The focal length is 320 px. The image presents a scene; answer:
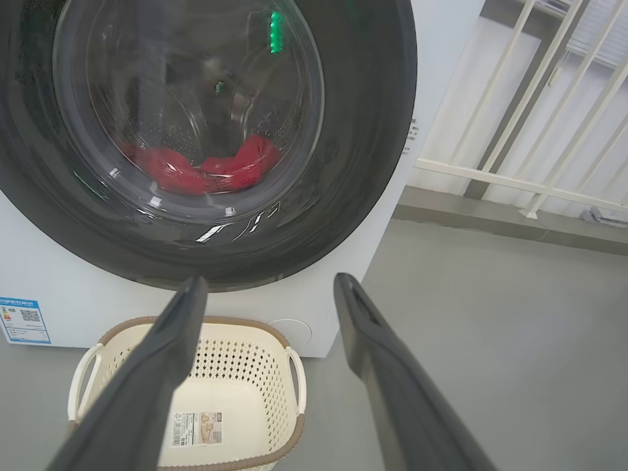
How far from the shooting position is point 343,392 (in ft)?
2.086

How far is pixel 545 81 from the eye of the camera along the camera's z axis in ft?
4.712

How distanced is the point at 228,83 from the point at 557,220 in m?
1.936

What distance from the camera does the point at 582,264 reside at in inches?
60.81

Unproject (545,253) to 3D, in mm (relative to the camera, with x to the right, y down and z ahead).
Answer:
(1071, 87, 1563)

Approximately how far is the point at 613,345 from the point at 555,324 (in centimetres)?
19.2

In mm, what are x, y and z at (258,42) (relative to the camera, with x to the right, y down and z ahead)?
(-63, -218, 362)

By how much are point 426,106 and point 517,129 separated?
1411 mm

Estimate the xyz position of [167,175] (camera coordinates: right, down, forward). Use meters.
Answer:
(-0.221, -0.090, 0.464)

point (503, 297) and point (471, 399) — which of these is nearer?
point (471, 399)

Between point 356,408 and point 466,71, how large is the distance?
138.3cm

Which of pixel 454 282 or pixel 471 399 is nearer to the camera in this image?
pixel 471 399

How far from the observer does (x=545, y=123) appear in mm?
1535

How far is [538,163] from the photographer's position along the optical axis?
5.399 ft

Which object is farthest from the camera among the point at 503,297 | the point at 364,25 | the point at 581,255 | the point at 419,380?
the point at 581,255

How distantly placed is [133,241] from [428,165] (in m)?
1.427

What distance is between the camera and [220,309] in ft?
1.736

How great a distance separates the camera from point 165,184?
464 millimetres

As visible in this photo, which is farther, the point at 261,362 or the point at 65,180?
the point at 261,362

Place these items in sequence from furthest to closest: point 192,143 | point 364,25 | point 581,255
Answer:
point 581,255 → point 192,143 → point 364,25

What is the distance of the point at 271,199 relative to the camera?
0.445m

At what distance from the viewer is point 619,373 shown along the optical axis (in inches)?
36.56

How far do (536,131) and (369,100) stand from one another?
157.7cm
